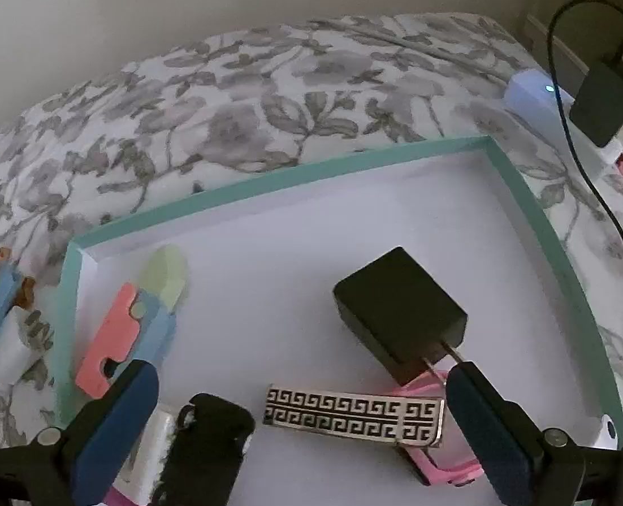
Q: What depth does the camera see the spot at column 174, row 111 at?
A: 28.7 cm.
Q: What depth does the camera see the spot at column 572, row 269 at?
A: 15.1 cm.
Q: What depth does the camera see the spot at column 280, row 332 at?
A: 18.1 cm.
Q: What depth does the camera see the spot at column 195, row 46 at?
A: 35.3 cm.
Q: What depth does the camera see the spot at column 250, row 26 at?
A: 39.0 cm.
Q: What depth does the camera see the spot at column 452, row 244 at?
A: 19.7 cm.
